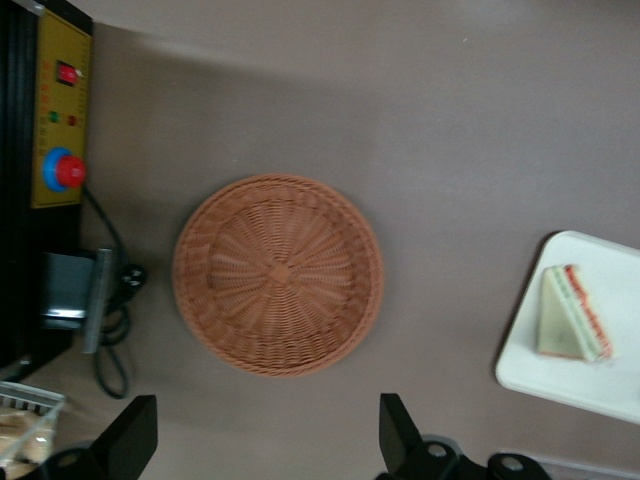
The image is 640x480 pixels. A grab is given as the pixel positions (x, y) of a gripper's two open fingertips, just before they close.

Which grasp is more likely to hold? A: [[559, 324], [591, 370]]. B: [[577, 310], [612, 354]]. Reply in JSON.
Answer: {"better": "B", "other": "slips"}

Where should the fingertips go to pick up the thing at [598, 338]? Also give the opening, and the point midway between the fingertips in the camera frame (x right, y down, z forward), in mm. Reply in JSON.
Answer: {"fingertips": [[562, 338], [615, 337]], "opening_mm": 73, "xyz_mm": [370, 129, 536]}

